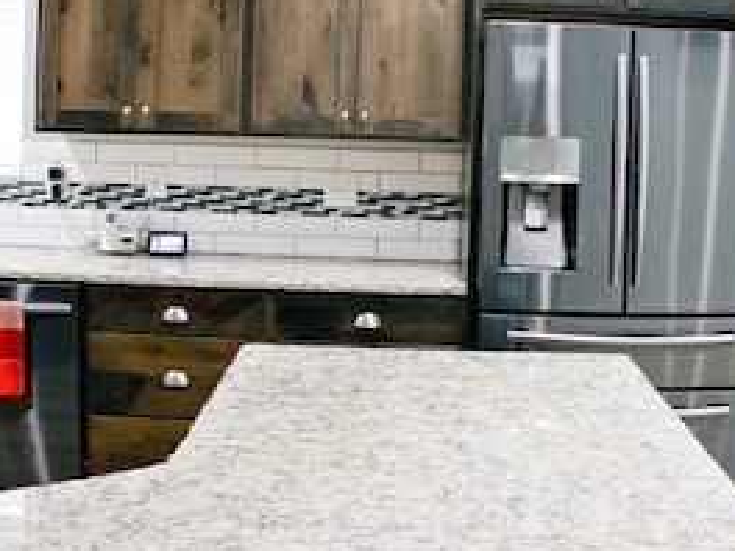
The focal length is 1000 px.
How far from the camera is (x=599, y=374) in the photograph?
2065mm

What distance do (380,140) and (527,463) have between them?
2.18 m

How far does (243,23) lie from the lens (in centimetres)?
342

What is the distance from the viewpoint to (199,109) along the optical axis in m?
3.48

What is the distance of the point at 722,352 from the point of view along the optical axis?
10.8 ft

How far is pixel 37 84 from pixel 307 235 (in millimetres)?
1123

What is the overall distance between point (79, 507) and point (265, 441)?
342 mm

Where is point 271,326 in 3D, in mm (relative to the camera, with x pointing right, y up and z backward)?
(-310, -160, -3323)

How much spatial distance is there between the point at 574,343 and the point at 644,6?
1.13 meters

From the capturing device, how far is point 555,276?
3197 millimetres

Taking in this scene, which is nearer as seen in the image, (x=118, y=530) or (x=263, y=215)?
(x=118, y=530)

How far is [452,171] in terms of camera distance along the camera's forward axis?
3.79 meters

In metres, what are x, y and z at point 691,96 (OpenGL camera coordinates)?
(1.05, 0.58, -3.11)

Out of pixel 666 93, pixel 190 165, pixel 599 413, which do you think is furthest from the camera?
pixel 190 165

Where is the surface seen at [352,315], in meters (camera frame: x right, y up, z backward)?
(-0.05, -0.12, -3.32)

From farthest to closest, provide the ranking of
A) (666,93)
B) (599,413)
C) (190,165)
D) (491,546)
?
(190,165) → (666,93) → (599,413) → (491,546)

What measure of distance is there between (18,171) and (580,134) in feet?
7.21

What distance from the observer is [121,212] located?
392 centimetres

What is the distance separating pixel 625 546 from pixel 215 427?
71cm

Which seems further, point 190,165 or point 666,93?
point 190,165

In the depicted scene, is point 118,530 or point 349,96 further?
point 349,96

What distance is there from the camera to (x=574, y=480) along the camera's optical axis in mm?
1453

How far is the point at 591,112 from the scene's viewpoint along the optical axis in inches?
122
